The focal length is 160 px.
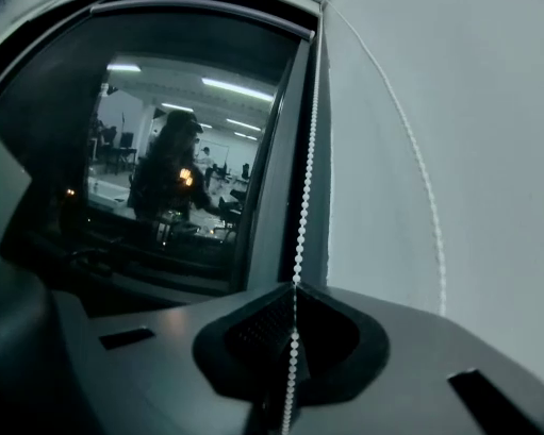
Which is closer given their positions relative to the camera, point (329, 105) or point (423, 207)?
point (423, 207)

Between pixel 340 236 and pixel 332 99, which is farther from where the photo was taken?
pixel 332 99

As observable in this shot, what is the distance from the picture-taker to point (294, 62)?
0.256 metres

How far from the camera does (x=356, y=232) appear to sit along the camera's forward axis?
0.435 ft

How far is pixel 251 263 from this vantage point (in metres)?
0.159

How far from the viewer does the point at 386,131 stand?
0.105 m

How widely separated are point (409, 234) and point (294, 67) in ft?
1.183

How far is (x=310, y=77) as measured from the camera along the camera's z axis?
9.89 inches

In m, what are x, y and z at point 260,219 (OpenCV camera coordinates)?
(-0.012, 0.002, 0.168)

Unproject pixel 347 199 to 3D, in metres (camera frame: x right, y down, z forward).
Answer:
(0.073, -0.017, 0.143)

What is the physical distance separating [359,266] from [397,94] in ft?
0.522

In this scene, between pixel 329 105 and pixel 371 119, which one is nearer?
pixel 371 119

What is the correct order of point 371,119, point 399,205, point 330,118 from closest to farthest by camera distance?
point 399,205
point 371,119
point 330,118

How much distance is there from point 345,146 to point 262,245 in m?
0.142

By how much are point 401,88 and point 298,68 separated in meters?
0.262

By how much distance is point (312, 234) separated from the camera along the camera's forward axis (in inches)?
6.10

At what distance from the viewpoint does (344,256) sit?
13.4cm

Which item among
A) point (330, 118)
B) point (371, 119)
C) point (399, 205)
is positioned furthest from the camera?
point (330, 118)

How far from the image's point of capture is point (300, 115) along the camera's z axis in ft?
0.709

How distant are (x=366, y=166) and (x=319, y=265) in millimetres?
104

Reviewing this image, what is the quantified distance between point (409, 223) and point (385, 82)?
5.78 inches

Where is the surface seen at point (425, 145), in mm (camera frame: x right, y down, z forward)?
(107, -50, 77)

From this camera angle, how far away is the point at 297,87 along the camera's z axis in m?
0.232
